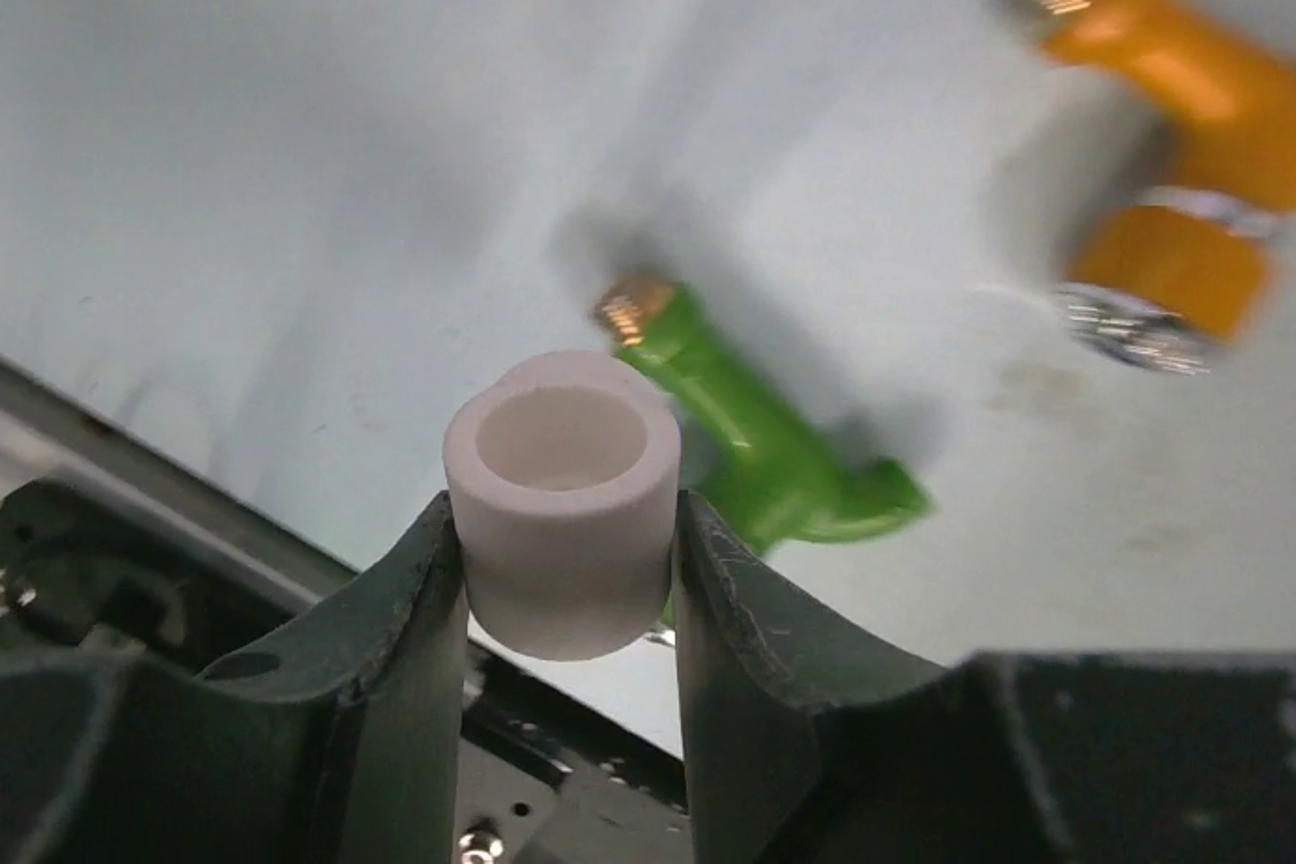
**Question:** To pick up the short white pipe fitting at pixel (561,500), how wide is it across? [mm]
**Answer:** Just about 31 millimetres.

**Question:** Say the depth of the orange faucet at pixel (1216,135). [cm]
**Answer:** Its depth is about 18.0 centimetres.

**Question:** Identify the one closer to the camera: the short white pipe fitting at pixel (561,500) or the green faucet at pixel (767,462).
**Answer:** The short white pipe fitting, it seems.

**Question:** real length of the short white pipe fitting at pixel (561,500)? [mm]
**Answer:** Estimated 47 millimetres.

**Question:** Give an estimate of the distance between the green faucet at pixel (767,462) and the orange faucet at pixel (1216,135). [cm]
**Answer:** Roughly 12.6 centimetres.

